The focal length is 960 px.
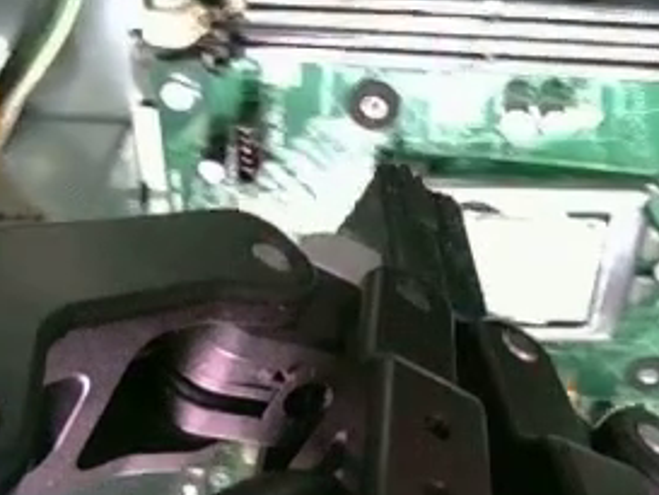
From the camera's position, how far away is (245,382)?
112 millimetres

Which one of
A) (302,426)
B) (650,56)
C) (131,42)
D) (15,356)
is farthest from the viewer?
(131,42)

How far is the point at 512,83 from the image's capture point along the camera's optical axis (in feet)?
0.675

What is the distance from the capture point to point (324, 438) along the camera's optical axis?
10.3 cm

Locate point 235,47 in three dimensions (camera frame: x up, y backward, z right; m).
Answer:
(0.041, -0.197, -0.019)

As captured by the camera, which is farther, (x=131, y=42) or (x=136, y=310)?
(x=131, y=42)

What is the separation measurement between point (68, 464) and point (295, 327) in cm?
3.1

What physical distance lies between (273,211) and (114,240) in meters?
0.132

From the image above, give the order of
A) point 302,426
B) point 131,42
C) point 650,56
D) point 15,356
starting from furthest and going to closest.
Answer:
1. point 131,42
2. point 650,56
3. point 302,426
4. point 15,356

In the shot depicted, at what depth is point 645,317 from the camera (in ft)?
0.788

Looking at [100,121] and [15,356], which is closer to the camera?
[15,356]

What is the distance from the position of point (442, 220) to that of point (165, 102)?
8.7 centimetres

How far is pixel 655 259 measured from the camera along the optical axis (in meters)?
0.228

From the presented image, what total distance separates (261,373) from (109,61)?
13.2 centimetres

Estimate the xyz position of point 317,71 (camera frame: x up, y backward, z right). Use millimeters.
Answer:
(38, -209, -3)

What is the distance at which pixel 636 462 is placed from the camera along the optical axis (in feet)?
0.373

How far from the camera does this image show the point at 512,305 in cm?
23.5

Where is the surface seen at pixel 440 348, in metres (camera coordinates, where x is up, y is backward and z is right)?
(-0.012, -0.113, 0.013)

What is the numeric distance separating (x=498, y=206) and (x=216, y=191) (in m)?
0.067

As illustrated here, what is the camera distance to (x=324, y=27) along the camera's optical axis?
19.7cm

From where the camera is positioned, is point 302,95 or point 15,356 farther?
point 302,95

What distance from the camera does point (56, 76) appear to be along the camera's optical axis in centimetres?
22.5

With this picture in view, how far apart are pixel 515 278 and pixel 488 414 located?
0.121m
